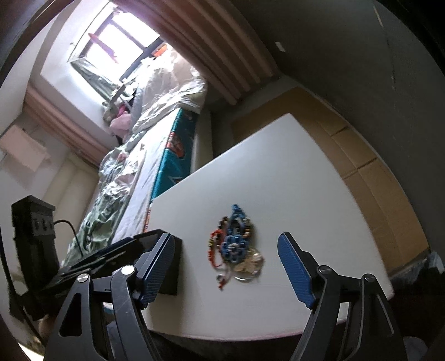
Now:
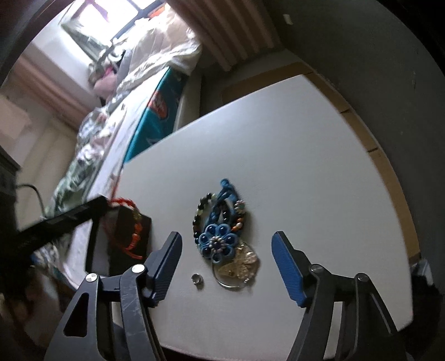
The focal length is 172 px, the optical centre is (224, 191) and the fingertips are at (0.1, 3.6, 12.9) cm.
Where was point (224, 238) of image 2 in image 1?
[239, 244]
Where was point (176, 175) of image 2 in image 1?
[199, 206]
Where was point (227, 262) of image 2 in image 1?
[241, 261]
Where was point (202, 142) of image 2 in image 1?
[217, 178]
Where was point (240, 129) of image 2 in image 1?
[246, 165]
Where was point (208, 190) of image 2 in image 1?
[224, 214]
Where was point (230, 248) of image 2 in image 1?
[244, 250]
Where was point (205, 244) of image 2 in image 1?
[225, 250]
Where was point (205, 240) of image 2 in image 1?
[225, 247]
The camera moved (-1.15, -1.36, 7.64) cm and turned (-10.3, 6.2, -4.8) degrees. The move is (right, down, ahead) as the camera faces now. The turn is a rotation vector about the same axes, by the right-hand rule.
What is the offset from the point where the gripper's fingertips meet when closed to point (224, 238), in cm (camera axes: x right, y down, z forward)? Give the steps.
Match in image 1: (239, 244)
Lens distortion: small
Without the rotation = (239, 244) rotated by (10.3, -6.2, 4.8) degrees = (217, 212)
Disparity in y = 212 - 238 = -26 px
Pixels from centre = 212 - 191 = 21 px
Depth = (focal length × move down - pixels from centre × move ahead) / disparity = (172 × (-1.36) - 21 × 7.64) / (-26) = (-233.92 - 160.44) / (-26) = -394.36 / (-26) = 15.2 cm
Right of the camera = (x - centre x) × depth / focal length = (224 - 224) × 15.2 / 172 = 0.0 cm
Down from the camera = (y - centre y) × depth / focal length = (238 - 191) × 15.2 / 172 = 4.2 cm
From the fingertips = (right, down, depth) - fingertips = (0.0, 4.2, 15.2) - (0.1, 3.6, 12.9) = (-0.1, 0.6, 2.3) cm
Is that point where the fingertips would close? no
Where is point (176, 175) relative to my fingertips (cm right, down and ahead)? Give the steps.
Match in image 1: (199, 206)
Lens distortion: small
Without the rotation = (199, 206) rotated by (10.3, -6.2, 4.8) degrees = (180, 172)
Disparity in x = 180 - 176 = 4 px, too small to triangulate
Estimated depth ≈ 25.7 cm
Right of the camera ≈ -7.5 cm
Down from the camera ≈ -2.4 cm
From the fingertips = (right, down, depth) - fingertips = (-7.5, -2.4, 25.7) - (0.1, 3.6, 12.9) = (-7.6, -6.0, 12.8) cm
Is that point where the fingertips would close? no
